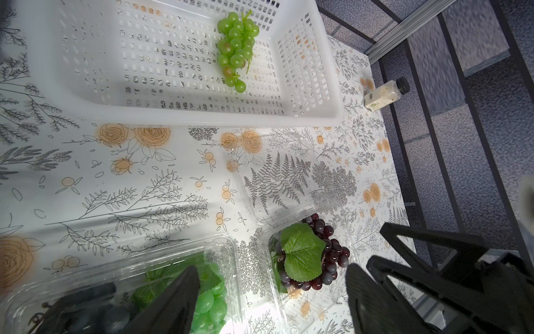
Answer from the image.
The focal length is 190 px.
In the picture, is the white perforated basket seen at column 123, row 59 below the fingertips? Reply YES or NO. NO.
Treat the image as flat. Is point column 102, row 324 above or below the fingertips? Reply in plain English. Point column 102, row 324 appears below the fingertips in the image.
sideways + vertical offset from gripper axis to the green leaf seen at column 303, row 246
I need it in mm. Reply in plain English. The alignment correction needed for the green leaf seen at column 303, row 246 in the tool frame is 49 millimetres to the right and 132 millimetres down.
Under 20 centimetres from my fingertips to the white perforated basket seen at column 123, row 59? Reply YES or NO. NO
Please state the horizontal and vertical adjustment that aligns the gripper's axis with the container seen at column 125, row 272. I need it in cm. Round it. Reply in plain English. In the gripper's own frame, pointing the fingers straight at the container seen at column 125, row 272 calls for a shift of 16 centimetres to the left and 10 centimetres down.
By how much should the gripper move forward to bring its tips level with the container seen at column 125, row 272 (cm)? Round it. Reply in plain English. The fingertips would draw level with the container seen at column 125, row 272 after a forward move of 7 centimetres.
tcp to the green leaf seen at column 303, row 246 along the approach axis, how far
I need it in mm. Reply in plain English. Along where the gripper points, the separation between its tips and the green leaf seen at column 303, row 246 is 131 millimetres.
